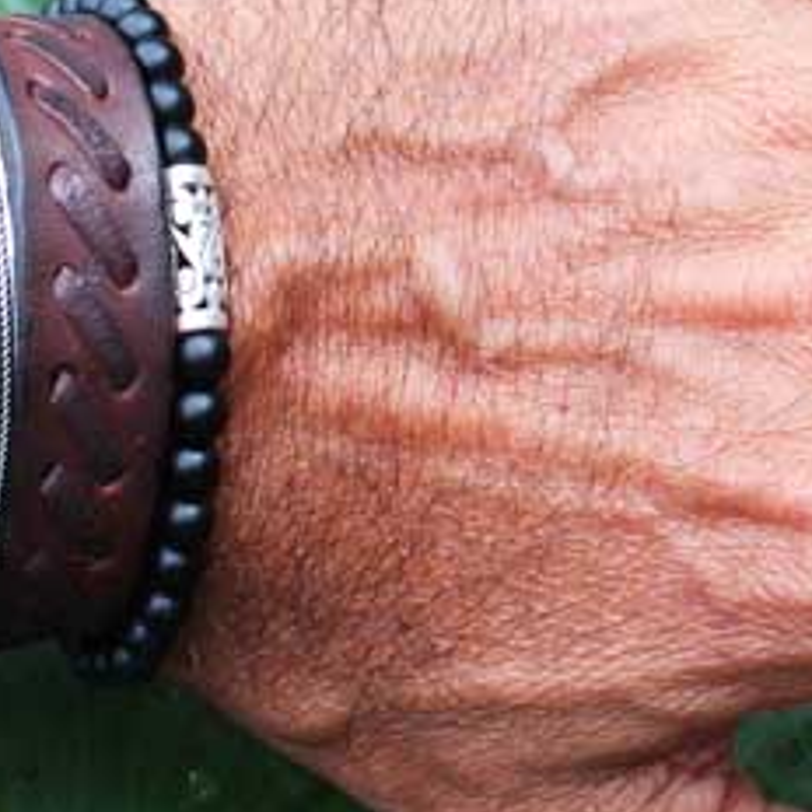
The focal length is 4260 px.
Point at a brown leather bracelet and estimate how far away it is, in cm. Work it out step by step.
Pixel: (82, 334)
Opposite edges: (75, 642), (82, 19)
Apparent span = sqrt((82 - 75)^2 + (642 - 19)^2) = 623 px
True span ≈ 6.7 cm
Depth = focal length * true span / apparent span = 4260 * 6.7 / 623 = 45.8 cm
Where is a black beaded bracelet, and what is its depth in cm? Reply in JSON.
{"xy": [190, 341], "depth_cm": 46.0}
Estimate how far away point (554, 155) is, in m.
0.47
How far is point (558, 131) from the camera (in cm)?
47.5
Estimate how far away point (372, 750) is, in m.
0.48
